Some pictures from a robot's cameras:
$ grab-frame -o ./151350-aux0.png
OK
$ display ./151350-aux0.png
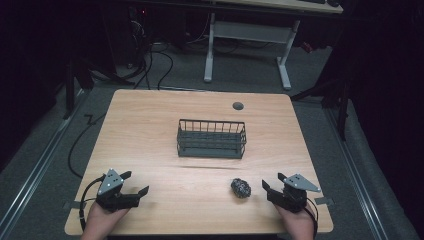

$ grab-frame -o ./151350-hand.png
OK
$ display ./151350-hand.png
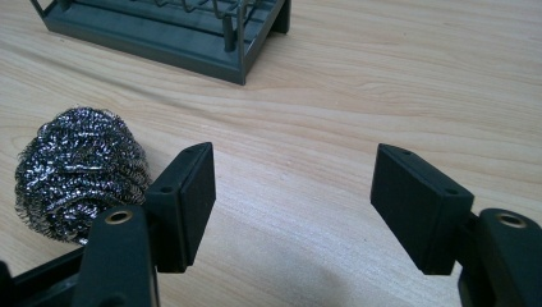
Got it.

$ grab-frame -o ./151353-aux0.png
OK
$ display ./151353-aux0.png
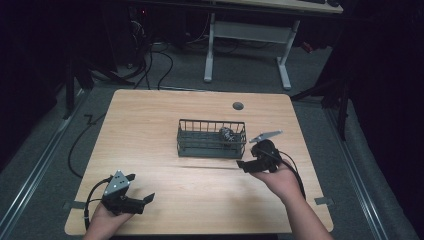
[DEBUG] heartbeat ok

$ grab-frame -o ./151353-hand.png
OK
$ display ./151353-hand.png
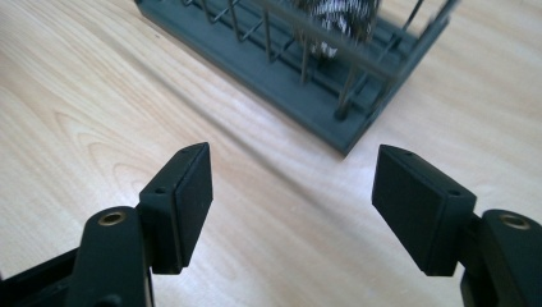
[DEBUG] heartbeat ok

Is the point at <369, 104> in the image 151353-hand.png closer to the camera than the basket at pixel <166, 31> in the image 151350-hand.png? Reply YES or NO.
YES
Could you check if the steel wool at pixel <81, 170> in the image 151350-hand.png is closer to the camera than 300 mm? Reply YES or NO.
YES
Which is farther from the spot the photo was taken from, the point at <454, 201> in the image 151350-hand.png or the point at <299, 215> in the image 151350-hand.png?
The point at <299, 215> in the image 151350-hand.png
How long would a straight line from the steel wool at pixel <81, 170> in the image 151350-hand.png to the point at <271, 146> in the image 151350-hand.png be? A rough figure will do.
102 mm
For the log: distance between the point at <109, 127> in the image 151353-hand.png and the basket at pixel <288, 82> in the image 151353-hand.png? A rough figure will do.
148 mm
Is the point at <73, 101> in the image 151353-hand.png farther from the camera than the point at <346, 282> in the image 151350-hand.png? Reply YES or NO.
YES
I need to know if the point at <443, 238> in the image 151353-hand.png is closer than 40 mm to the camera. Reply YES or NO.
NO
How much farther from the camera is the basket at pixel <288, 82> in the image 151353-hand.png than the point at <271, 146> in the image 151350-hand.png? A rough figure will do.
30 mm
